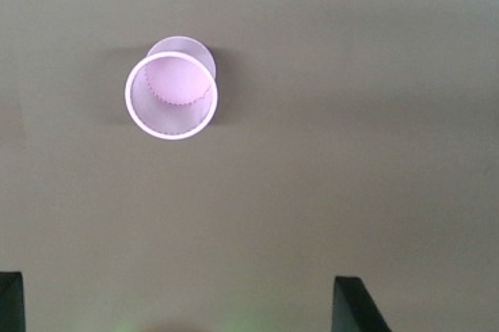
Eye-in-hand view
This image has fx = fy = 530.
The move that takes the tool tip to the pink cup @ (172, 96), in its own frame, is 1.4 inches to the left, 1.5 inches up and 17.5 inches forward.
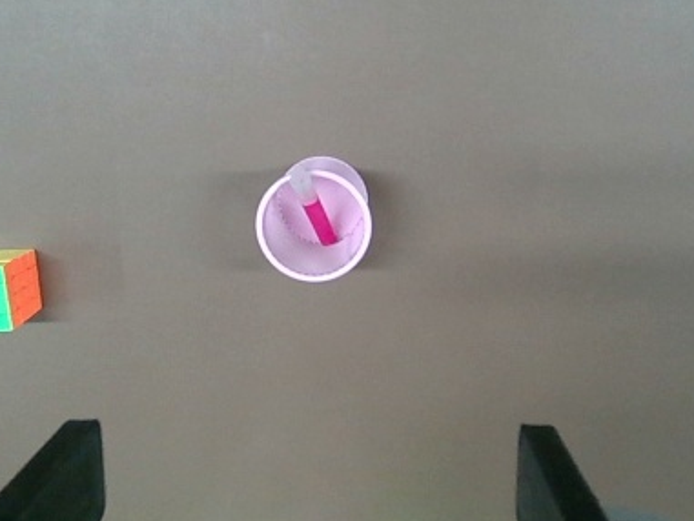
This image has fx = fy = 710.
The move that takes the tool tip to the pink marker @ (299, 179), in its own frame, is 1.3 inches to the left, 1.8 inches up and 15.3 inches forward.
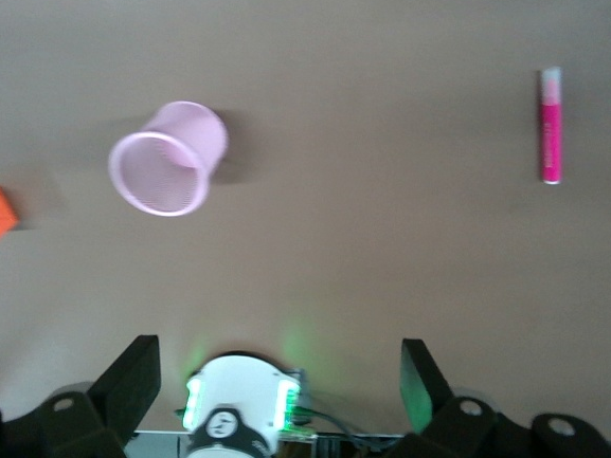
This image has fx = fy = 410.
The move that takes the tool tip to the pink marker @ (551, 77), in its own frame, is 10.0 inches to the right, 6.7 inches up and 10.1 inches forward.
